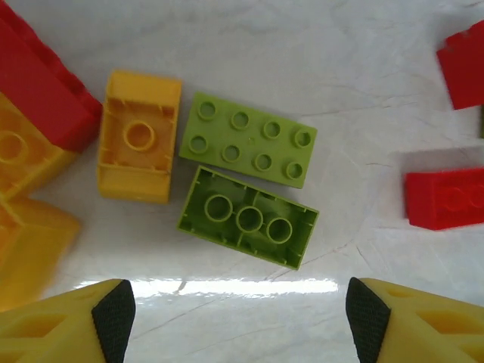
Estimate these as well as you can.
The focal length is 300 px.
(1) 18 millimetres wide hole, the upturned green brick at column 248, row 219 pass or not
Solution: No.
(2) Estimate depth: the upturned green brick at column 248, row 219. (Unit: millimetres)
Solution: It's 146 millimetres away.
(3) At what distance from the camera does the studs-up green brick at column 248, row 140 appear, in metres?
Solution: Looks like 0.142 metres.
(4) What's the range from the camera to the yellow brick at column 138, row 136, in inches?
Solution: The yellow brick at column 138, row 136 sits about 5.3 inches away.
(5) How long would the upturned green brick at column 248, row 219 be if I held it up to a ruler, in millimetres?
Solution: Looks like 62 millimetres.
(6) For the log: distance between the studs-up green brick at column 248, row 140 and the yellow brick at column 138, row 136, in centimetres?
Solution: Looks like 5.0 centimetres.
